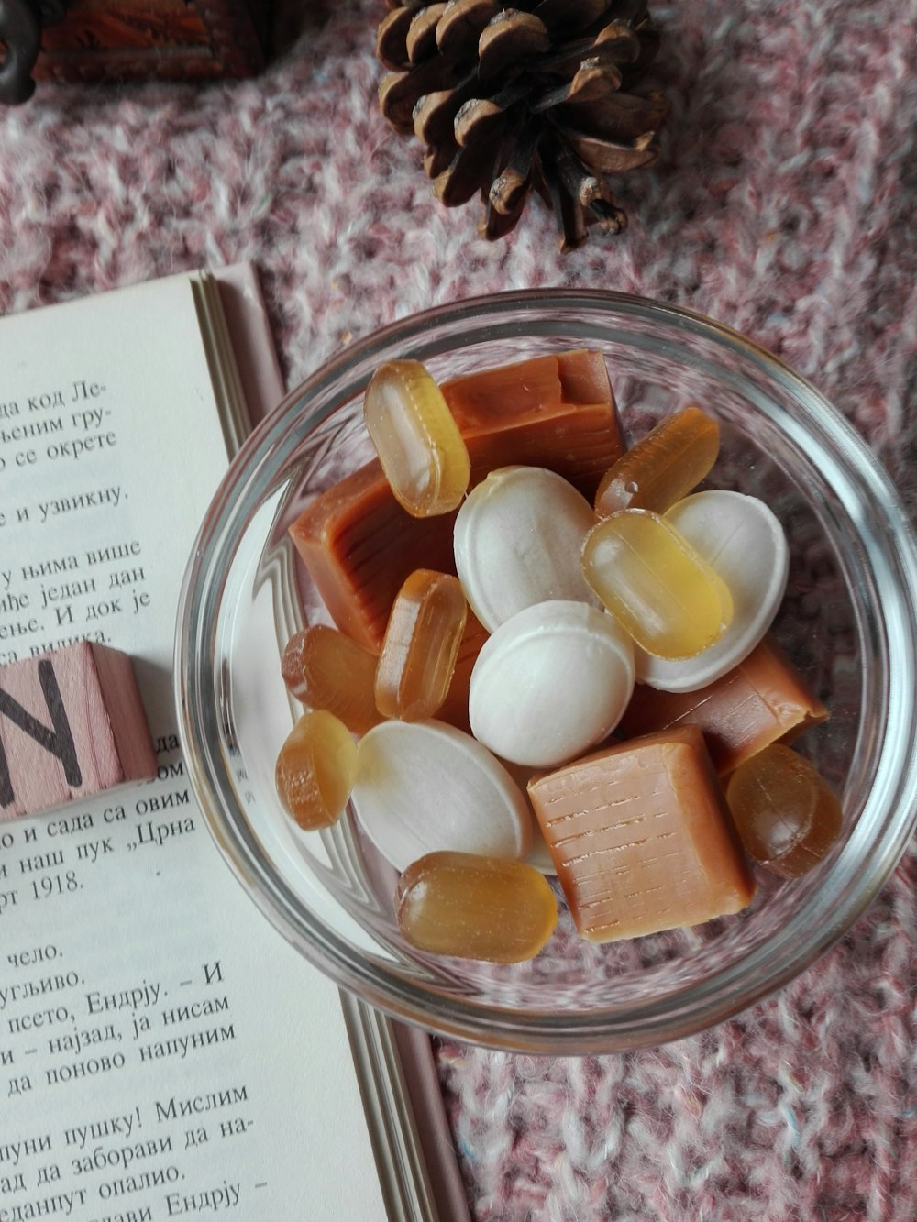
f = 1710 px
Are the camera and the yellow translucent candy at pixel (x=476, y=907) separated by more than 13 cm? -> yes
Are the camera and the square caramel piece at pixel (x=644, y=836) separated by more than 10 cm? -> yes
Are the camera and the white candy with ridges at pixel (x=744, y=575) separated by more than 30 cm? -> no
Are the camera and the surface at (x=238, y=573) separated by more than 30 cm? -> no
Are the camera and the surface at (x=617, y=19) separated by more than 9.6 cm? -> yes
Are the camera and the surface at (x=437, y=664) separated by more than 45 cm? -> no
